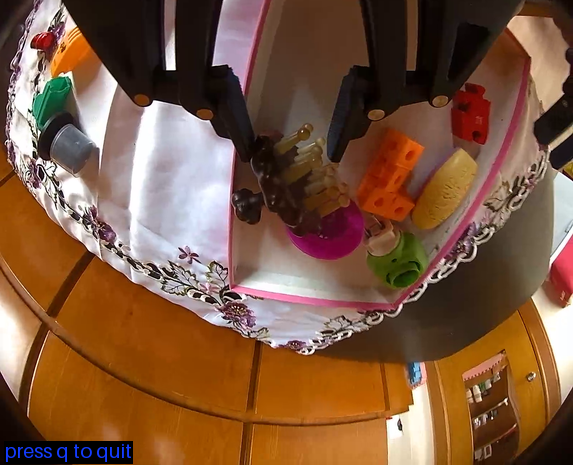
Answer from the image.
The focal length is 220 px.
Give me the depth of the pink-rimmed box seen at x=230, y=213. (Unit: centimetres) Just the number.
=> 14.4
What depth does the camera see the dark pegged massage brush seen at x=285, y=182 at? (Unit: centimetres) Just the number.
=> 10.0
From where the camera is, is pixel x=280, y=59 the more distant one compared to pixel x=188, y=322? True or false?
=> False.
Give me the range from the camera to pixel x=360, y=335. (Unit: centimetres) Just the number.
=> 32.5
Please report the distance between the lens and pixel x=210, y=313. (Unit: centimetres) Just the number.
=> 30.0
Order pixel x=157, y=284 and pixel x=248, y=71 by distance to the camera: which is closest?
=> pixel x=248, y=71
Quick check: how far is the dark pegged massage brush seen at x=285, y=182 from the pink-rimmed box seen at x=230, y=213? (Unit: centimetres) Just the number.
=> 6.0
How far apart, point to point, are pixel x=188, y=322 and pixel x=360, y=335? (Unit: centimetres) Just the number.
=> 30.3
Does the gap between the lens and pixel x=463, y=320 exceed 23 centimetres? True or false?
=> True.
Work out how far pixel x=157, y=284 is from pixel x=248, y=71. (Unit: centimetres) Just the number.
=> 29.5
